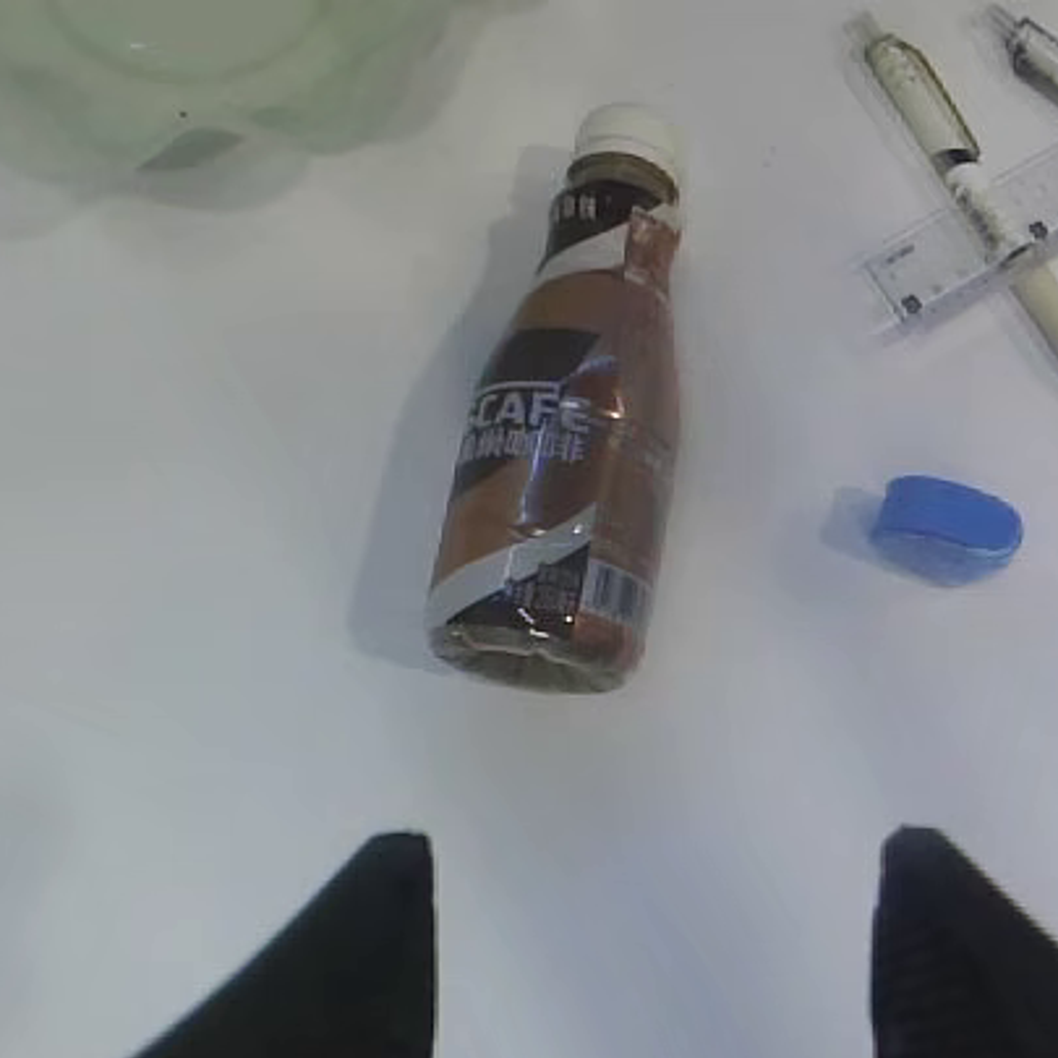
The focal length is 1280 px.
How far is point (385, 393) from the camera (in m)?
0.38
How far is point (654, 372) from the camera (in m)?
0.34
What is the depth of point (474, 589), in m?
0.32
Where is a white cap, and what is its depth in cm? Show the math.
Position in the image: (617, 129)
Edge pixels: (584, 124), (679, 152)
Span in the image = √((679 - 584)² + (152 - 124)²) = 99 px
True span ≈ 2.9 cm
Depth = focal length × true span / span in the image = 1280 × 2.9 / 99 = 37.5 cm
